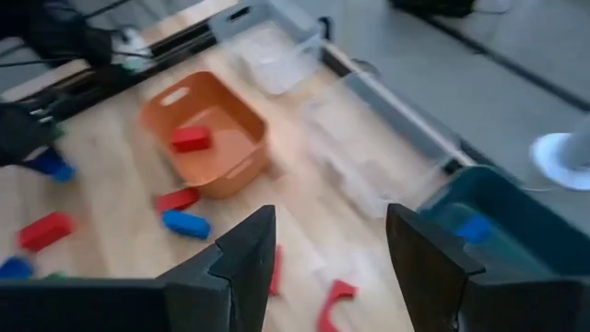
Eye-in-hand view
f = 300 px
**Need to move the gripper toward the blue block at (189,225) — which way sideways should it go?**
left

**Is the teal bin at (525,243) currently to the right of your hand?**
yes

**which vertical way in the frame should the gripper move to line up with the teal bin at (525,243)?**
down

